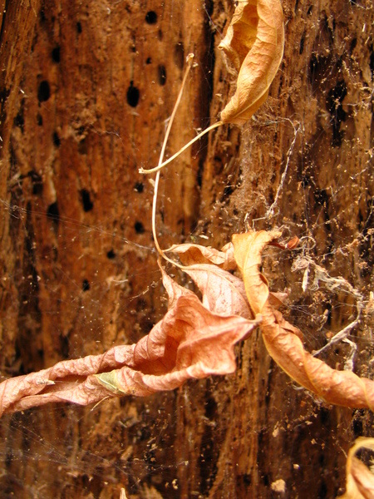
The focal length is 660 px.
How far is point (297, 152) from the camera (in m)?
0.208
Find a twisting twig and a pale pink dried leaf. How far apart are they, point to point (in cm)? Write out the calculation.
Twisting twig: at (160, 160), depth ≈ 19.5 cm
Pale pink dried leaf: at (182, 349), depth ≈ 17.0 cm
Difference across the image ≈ 5.3 cm
Depth difference = 19.5 − 17.0 = 2.5 cm
Straight-line distance = √(difference across the image² + depth difference²) = √(5.3² + 2.5²) = 5.9 cm
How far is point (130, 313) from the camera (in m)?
0.215
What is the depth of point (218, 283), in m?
0.182
